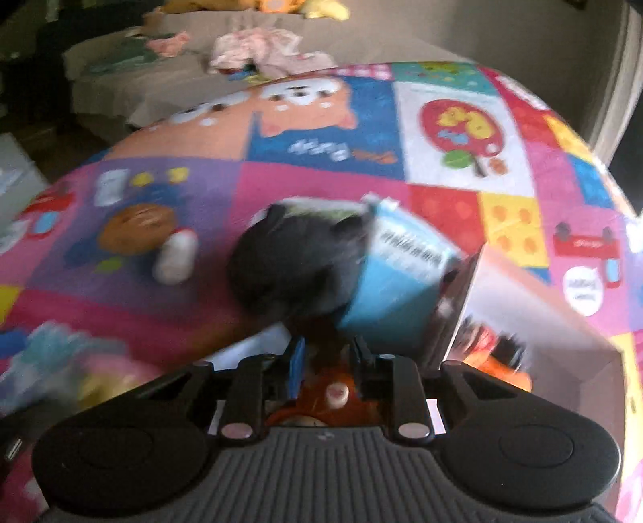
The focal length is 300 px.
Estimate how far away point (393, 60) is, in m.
0.88
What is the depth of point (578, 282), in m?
0.30
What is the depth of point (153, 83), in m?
0.84
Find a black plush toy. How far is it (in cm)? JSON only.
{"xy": [297, 262], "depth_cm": 17.6}
